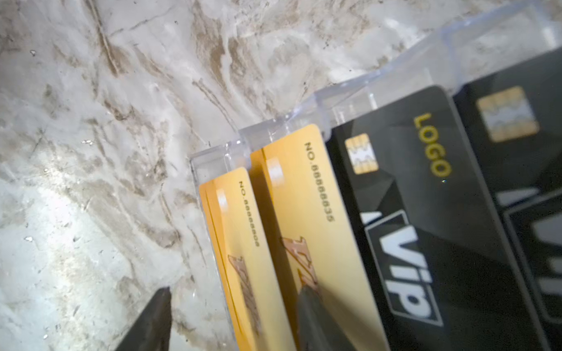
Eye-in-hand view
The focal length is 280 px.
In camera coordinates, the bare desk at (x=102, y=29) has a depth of 0.145 m.
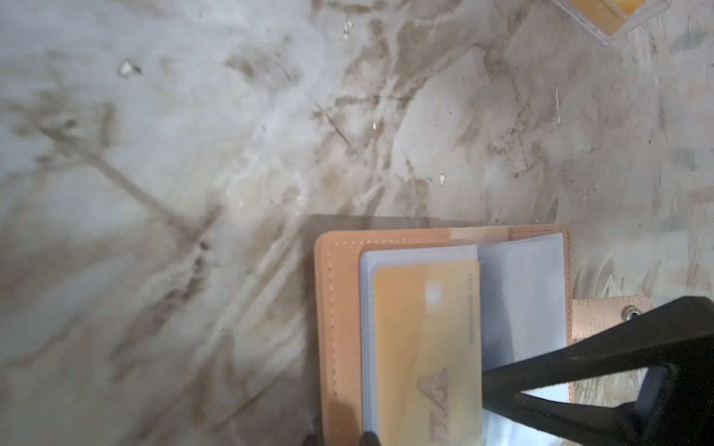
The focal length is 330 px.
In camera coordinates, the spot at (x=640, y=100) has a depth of 0.295 m.
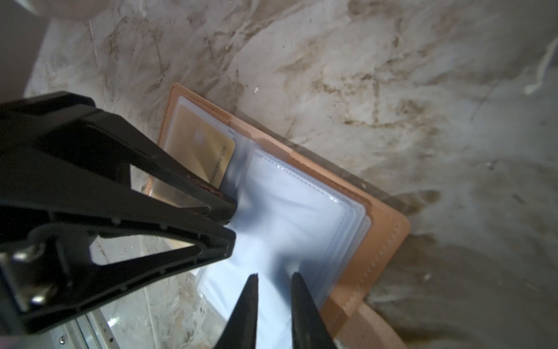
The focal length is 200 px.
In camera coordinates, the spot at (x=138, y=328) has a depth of 0.179 m.
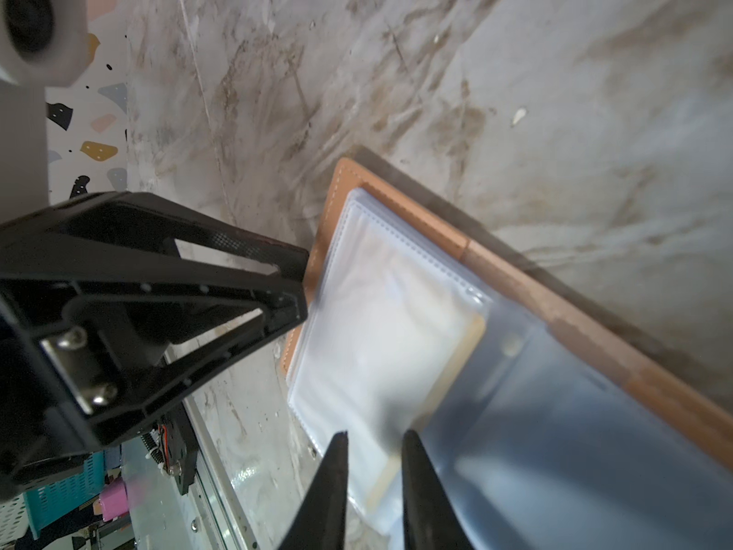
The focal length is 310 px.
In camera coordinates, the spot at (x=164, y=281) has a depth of 0.090 m.
